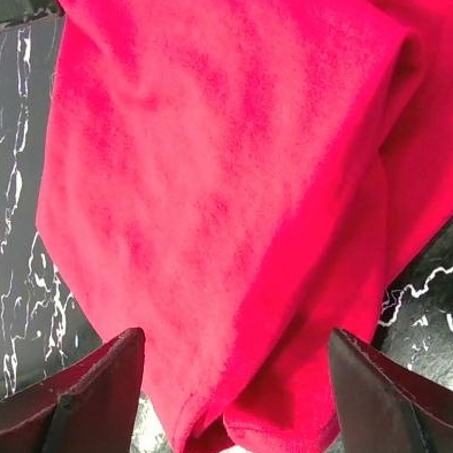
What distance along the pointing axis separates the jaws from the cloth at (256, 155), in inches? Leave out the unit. 2.1
